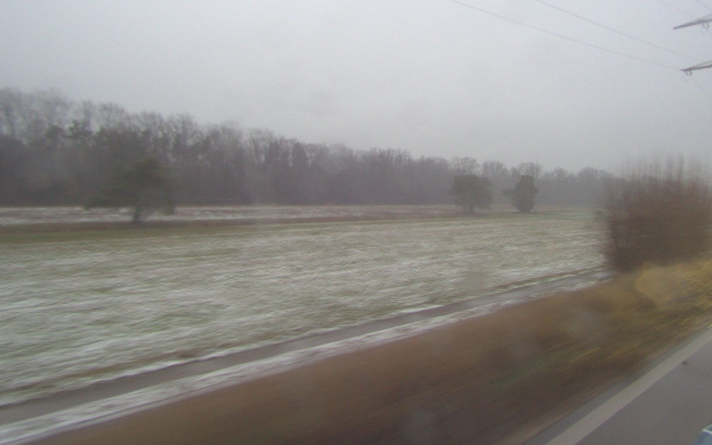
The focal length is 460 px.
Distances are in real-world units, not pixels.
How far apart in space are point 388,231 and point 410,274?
30.5 m

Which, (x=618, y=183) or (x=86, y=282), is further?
(x=86, y=282)

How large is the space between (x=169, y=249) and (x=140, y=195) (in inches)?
803

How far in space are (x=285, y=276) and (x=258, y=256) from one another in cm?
838

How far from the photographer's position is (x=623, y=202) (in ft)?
50.0

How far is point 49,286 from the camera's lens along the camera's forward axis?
2167 cm

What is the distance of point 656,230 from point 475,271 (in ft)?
46.4

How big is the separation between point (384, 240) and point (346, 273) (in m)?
19.2

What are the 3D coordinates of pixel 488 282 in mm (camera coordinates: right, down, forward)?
(6905, 2989, 24329)

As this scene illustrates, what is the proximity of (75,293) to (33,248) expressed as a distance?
18186 mm

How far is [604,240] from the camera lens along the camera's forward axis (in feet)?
48.4

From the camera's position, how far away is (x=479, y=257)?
34.2m

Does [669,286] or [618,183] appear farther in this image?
[618,183]

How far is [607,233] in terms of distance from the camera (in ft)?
54.1

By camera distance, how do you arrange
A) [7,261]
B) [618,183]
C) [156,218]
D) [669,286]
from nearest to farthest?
[669,286] → [618,183] → [7,261] → [156,218]

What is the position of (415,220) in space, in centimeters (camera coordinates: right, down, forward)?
(996, -30, 7829)

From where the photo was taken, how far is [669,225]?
14550 millimetres

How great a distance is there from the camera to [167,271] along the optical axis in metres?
26.2

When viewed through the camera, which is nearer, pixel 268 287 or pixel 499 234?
pixel 268 287

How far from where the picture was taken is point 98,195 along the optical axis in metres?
51.1

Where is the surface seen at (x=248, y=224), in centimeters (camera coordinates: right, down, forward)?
(-1435, 23, 6164)

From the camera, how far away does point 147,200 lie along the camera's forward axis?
53.3 metres

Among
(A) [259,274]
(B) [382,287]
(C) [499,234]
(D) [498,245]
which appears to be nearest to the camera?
(B) [382,287]
